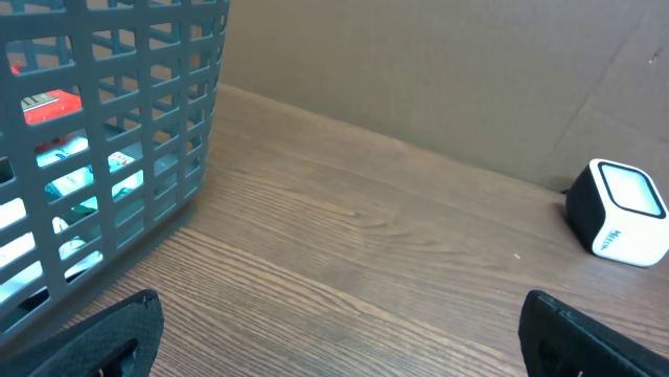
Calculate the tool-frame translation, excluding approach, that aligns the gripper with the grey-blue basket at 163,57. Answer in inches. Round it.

4 inches to the left, then 2 inches up

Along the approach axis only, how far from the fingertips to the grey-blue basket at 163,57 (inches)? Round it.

about 5 inches

